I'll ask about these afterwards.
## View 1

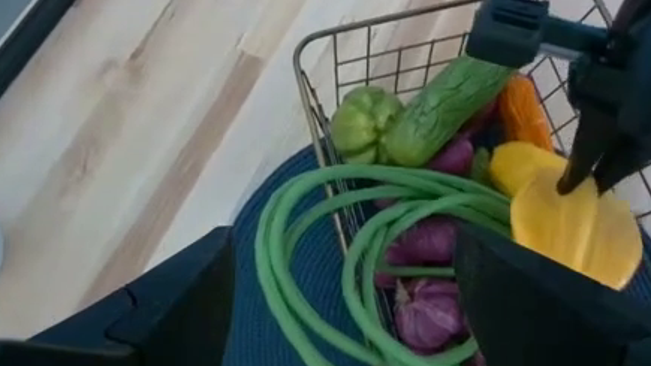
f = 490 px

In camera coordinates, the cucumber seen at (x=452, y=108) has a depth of 12.8 in.
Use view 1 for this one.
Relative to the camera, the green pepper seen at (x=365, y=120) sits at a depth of 13.4 in.
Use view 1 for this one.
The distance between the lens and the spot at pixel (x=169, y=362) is 2.6 in.
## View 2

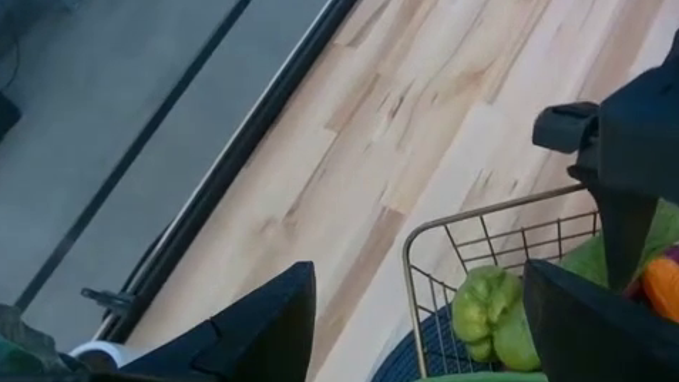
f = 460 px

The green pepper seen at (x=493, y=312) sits 11.8 in from the camera.
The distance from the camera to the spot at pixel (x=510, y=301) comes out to 11.8 in.
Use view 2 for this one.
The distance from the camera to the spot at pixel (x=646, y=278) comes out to 11.6 in.
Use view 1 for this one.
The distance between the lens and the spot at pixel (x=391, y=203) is 12.4 in.
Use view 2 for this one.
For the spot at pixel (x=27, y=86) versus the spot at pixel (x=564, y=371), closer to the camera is the spot at pixel (x=564, y=371).
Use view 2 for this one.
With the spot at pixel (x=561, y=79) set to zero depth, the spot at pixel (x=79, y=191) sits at 63.9 in.
